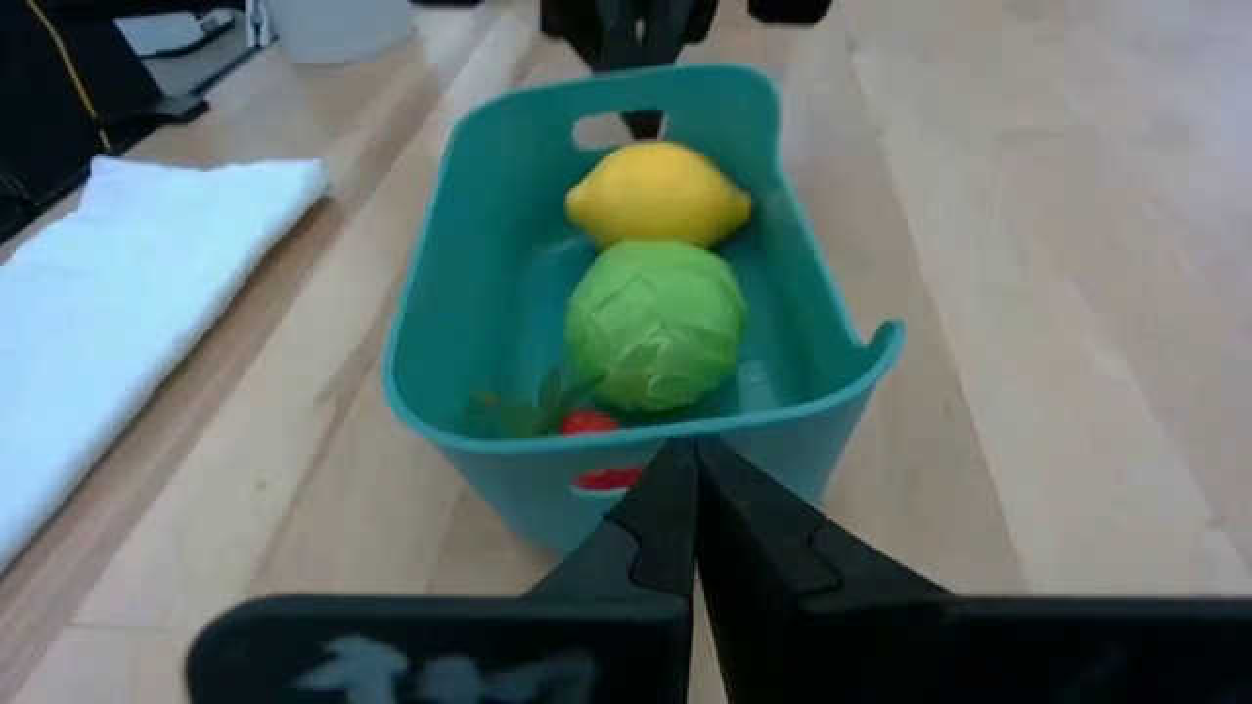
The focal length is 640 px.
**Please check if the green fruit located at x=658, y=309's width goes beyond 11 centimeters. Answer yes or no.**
No

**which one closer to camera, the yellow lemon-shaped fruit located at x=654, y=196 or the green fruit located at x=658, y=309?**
Should be the green fruit.

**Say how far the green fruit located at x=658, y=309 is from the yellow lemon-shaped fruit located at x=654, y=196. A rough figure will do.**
6 centimeters

